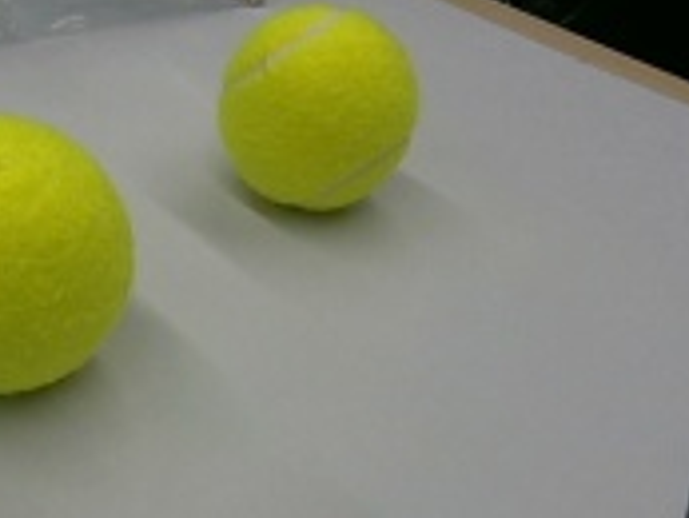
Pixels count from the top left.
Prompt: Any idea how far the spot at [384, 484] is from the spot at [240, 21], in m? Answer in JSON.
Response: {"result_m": 0.300}

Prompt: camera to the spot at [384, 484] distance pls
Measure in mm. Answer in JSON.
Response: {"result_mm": 212}

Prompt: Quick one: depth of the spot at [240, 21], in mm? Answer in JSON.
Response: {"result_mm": 448}

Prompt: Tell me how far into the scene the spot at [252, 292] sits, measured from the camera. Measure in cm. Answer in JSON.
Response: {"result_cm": 26.4}

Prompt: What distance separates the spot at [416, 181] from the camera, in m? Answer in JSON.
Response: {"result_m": 0.344}

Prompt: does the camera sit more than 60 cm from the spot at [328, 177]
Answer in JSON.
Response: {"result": false}

